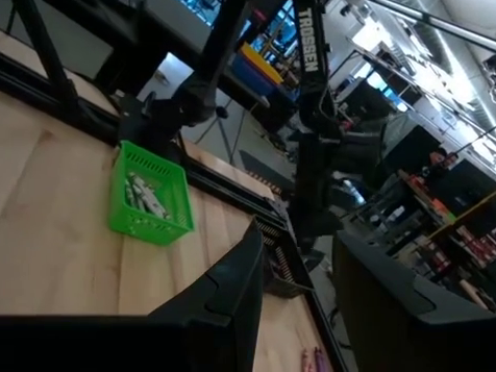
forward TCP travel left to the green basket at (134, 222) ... 31.0 cm
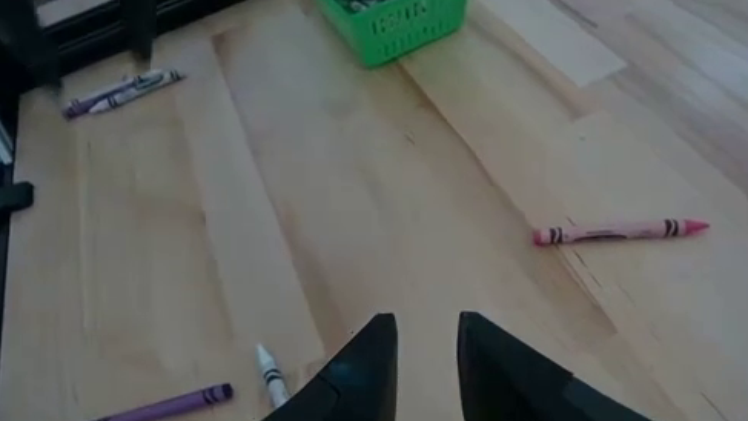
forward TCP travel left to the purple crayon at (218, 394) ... 12.6 cm
